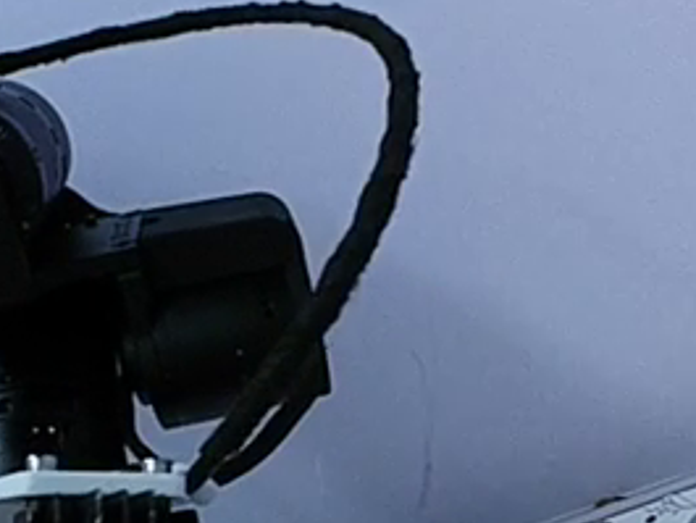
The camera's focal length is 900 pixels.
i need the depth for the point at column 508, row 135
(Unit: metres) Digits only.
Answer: 0.570
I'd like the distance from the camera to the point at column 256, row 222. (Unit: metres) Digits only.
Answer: 0.273
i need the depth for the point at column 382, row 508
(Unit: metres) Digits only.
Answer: 0.619
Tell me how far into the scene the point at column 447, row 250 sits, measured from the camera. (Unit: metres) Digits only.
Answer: 0.579
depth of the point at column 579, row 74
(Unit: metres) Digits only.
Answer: 0.571
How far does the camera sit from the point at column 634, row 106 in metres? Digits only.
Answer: 0.586
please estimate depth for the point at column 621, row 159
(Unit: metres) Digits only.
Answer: 0.593
